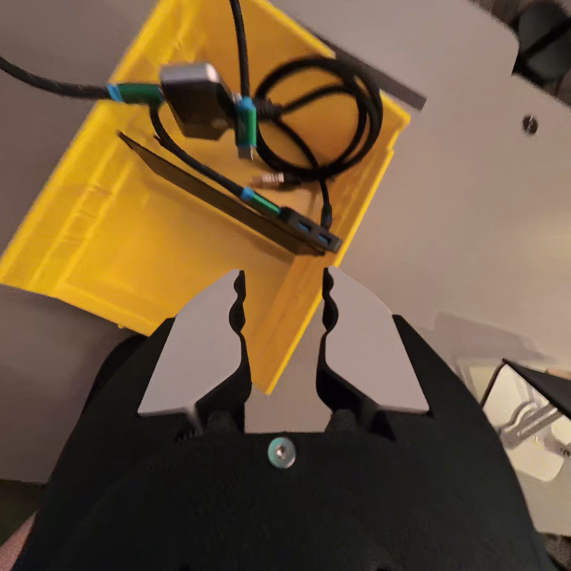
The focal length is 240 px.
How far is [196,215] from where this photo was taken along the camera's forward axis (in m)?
0.278

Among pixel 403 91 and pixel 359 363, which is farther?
pixel 403 91

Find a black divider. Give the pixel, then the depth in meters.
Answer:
[200,188], 0.225 meters

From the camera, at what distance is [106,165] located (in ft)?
0.637

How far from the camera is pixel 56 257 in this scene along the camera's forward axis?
195mm

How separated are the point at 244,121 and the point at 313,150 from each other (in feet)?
0.459

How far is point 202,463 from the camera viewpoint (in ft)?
0.159

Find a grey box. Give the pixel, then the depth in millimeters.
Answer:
(197, 102), 175 millimeters

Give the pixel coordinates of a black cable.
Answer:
(321,117)

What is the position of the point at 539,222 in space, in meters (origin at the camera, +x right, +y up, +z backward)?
(0.444, 0.111, -0.419)

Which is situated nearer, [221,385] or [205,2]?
[221,385]

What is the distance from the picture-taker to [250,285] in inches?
11.71

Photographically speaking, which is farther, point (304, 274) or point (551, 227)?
point (551, 227)

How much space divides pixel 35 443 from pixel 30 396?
0.053m

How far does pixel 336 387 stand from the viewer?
6.9 cm

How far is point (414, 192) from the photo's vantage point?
0.338 metres

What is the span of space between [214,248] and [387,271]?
23.5 centimetres

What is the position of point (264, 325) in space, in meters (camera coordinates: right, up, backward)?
(-0.026, -0.049, -0.296)

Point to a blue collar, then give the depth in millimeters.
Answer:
(114, 92), 162 millimeters

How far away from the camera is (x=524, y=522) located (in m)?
0.044

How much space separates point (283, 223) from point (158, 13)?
0.174m
